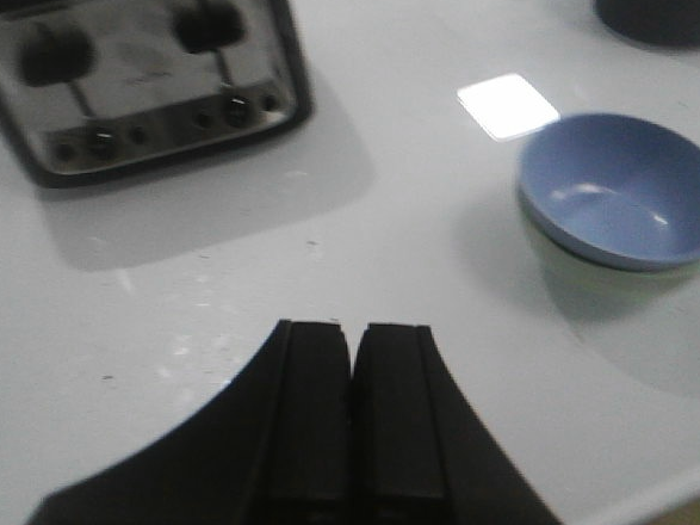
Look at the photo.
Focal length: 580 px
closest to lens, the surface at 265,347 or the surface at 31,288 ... surface at 265,347
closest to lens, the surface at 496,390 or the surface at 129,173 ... surface at 496,390
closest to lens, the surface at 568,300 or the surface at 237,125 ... surface at 568,300
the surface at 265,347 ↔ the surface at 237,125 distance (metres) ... 0.44
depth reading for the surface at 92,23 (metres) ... 0.42
